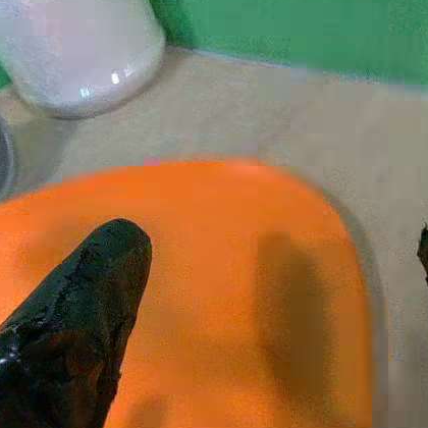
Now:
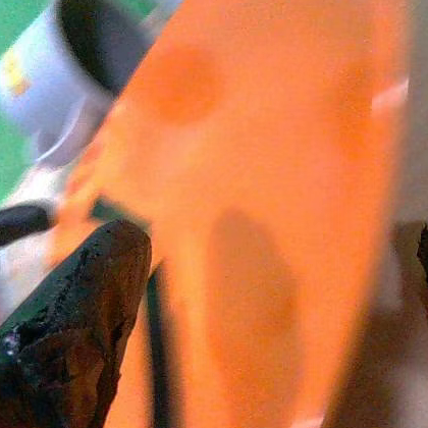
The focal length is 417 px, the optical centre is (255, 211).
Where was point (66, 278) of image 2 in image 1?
on the gripper
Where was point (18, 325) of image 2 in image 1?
on the gripper
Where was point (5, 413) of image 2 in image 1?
on the gripper
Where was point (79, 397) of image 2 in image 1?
on the gripper
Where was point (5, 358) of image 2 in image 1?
on the gripper
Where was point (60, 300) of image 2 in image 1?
on the gripper
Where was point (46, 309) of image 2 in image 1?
on the gripper
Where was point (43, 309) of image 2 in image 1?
on the gripper
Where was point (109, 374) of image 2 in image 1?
on the gripper
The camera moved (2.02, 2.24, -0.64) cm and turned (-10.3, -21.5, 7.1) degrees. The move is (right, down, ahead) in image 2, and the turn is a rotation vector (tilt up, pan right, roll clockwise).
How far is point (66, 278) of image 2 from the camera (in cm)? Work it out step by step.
Same point in image 1: it moves with the camera, so can't triangulate
Depth by eye ≈ 7.0 cm
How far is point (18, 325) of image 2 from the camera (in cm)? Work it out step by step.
Same point in image 1: it moves with the camera, so can't triangulate
Depth by eye ≈ 6.0 cm
